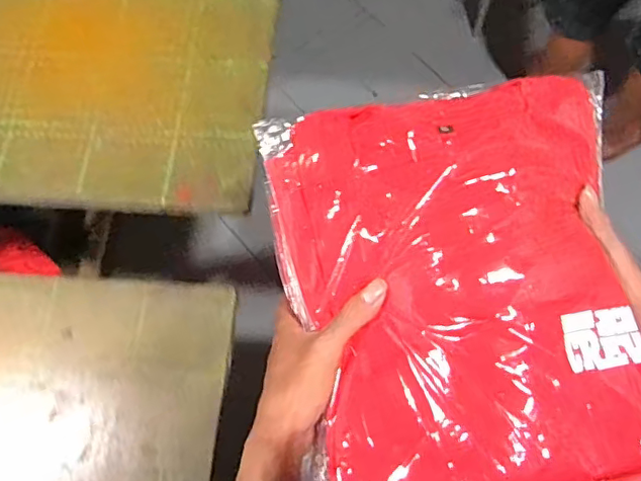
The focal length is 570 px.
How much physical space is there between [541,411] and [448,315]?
87mm

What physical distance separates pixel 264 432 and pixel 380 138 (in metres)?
0.225

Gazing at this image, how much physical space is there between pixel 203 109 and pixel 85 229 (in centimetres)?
75.3

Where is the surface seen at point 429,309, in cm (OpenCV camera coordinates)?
(7.9, 4.9, 40.6)

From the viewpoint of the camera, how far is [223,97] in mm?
723

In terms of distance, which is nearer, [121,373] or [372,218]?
[372,218]

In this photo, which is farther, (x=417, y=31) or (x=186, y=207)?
(x=417, y=31)

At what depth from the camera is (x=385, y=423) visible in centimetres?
38.7

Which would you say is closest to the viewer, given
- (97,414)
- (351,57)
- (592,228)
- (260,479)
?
(260,479)

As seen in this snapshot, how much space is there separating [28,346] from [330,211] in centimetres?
41.0

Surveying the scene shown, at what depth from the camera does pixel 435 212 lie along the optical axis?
1.336ft

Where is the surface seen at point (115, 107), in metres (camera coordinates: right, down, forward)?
(-0.252, -0.165, 0.736)

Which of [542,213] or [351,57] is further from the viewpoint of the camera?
[351,57]

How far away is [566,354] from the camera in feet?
1.241

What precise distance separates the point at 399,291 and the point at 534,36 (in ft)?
4.671

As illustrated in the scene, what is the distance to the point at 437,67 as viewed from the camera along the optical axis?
183.9 cm

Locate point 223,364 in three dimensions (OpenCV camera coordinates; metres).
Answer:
(-0.100, 0.131, 0.618)

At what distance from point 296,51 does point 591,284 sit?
1.395 metres

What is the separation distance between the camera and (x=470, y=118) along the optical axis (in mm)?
414

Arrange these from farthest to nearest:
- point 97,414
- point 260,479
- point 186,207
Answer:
1. point 186,207
2. point 97,414
3. point 260,479

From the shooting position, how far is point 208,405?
604mm

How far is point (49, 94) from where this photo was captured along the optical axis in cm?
74.7

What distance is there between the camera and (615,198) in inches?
72.12
